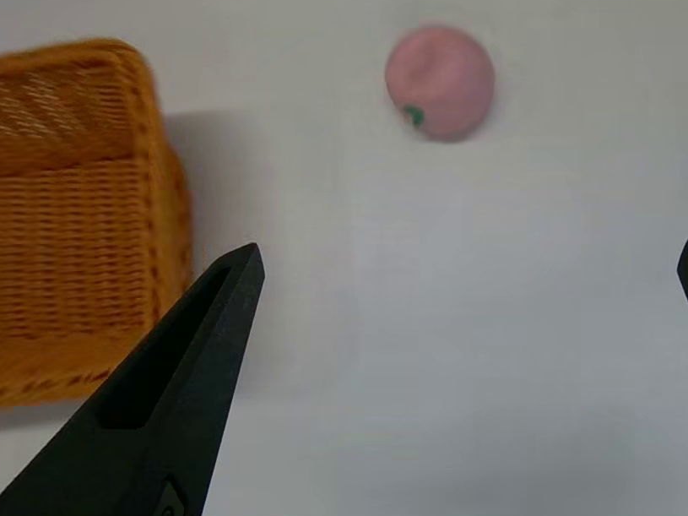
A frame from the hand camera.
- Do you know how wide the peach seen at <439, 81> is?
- approx. 7.3 cm
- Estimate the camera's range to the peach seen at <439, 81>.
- approx. 32.8 cm
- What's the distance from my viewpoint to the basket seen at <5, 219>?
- approx. 38.2 cm
